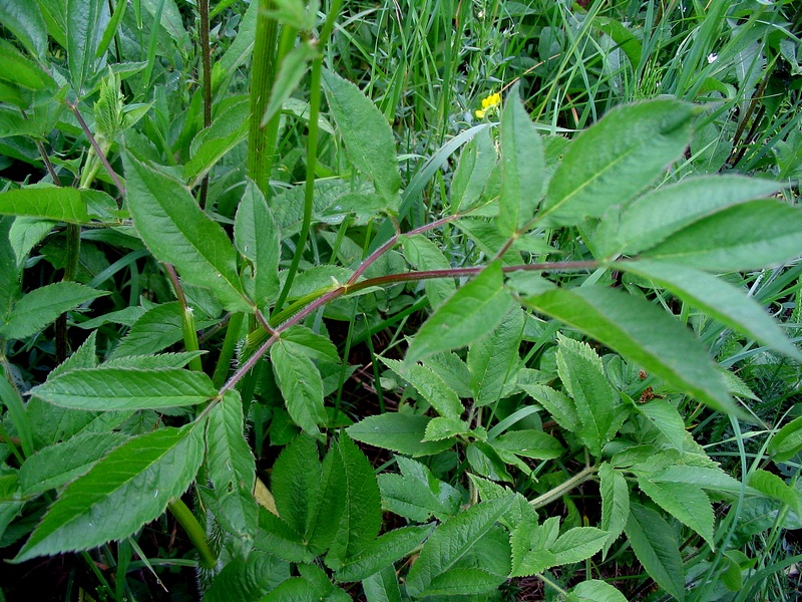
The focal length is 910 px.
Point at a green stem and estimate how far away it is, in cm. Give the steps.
Pixel: (193, 532)
Edge pixels: (173, 500), (213, 566)
Size in the image = √((213 - 173)² + (566 - 500)²) = 77 px
Real size ≈ 4.0 cm
Depth = focal length × real size / size in the image = 910 × 4.0 / 77 = 47.3 cm
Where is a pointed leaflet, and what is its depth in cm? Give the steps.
Pixel: (641, 338)
Edge pixels: (552, 290), (737, 408)
Size in the image = √((737 - 552)² + (408 - 290)²) = 219 px
Real size ≈ 7.6 cm
Depth = focal length × real size / size in the image = 910 × 7.6 / 219 = 31.6 cm
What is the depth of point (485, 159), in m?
0.471
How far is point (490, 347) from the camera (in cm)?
58.7
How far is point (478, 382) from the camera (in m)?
0.585
